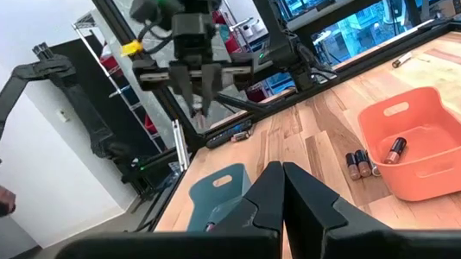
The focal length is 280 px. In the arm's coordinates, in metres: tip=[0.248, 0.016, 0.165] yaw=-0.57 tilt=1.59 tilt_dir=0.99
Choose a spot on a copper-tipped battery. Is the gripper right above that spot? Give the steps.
Copper-tipped battery: at (398, 147)
Where the gripper would land: below the picture
Offset right in the picture ≈ 0.114 m
Offset up in the picture ≈ 0.236 m
Picture right, in the arm's axes = (cos(yaw), sin(yaw)) = (cos(-0.57), sin(-0.57)) = (0.842, -0.540)
Picture up, in the arm's axes = (-sin(yaw), cos(yaw)) = (0.540, 0.842)
Move = offset right × picture right + offset up × picture up = 0.114 × (0.842, -0.540) + 0.236 × (0.540, 0.842) = (0.223, 0.137) m
New position = tip + move = (0.248, 0.016) + (0.223, 0.137) = (0.471, 0.153) m
Length of the move = √(0.223² + 0.137²) = 0.262 m
Lined up (within 0.02 m)? 0.262 ≥ 0.02, so no
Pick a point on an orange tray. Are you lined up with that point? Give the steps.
Orange tray: at (438, 169)
Where the gripper would land: below the picture
Offset right in the picture ≈ 0.109 m
Offset up in the picture ≈ 0.132 m
Picture right, in the arm's axes = (cos(yaw), sin(yaw)) = (cos(-0.57), sin(-0.57)) = (0.842, -0.540)
Picture up, in the arm's axes = (-sin(yaw), cos(yaw)) = (0.540, 0.842)
Move = offset right × picture right + offset up × picture up = 0.109 × (0.842, -0.540) + 0.132 × (0.540, 0.842) = (0.163, 0.052) m
New position = tip + move = (0.248, 0.016) + (0.163, 0.052) = (0.411, 0.068) m
Length of the move = √(0.163² + 0.052²) = 0.171 m
Lined up (within 0.02 m)? 0.171 ≥ 0.02, so no
